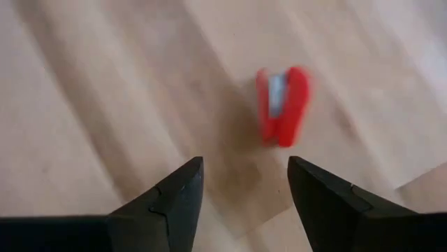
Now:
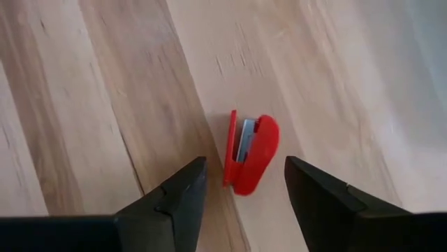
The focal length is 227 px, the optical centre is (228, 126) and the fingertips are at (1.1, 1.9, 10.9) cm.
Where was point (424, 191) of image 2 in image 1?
out of view
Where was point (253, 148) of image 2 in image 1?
[286, 100]
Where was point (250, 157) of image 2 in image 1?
[285, 110]
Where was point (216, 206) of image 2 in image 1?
[261, 163]
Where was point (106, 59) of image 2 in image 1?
[135, 53]
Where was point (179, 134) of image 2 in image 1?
[212, 106]
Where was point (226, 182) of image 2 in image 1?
[265, 138]
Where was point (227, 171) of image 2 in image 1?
[264, 128]
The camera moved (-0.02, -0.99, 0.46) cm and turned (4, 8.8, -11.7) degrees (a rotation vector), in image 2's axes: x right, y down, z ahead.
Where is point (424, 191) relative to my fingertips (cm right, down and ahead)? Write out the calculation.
In image 1: out of view, so can't triangulate
Depth ~ 12.2 cm
Right of the camera ~ 10.7 cm
Down from the camera ~ 3.5 cm
Offset = (right, down, depth) - fingertips = (10.7, 3.5, 12.2) - (1.1, 1.9, 10.9) = (9.6, 1.6, 1.3) cm
Is that point where the fingertips would close? no
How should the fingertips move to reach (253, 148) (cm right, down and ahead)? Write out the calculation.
In image 1: (286, 100)
Lens distortion: small
With the camera's turn undone = (286, 100) rotated by (-4, -8.8, 11.7) degrees = (252, 125)
Shift in y = 125 - 148 = -23 px
Pixels from centre = 125 - 126 = -1 px
Depth = (focal length * move down - pixels from centre * move ahead) / shift = (227 * (-0.99) - (-1) * 0.46) / (-23) = (-224.73 - (-0.46)) / (-23) = -224.27 / (-23) = 9.8 cm
Right of the camera = (x - centre x) * depth / focal length = (253 - 228) * 9.8 / 227 = 1.1 cm
Down from the camera = (y - centre y) * depth / focal length = (148 - 126) * 9.8 / 227 = 0.9 cm
Offset = (right, down, depth) - fingertips = (1.1, 0.9, 9.8) - (1.1, 1.9, 10.9) = (0.0, -1.0, -1.1) cm
Is that point where the fingertips would close? maybe
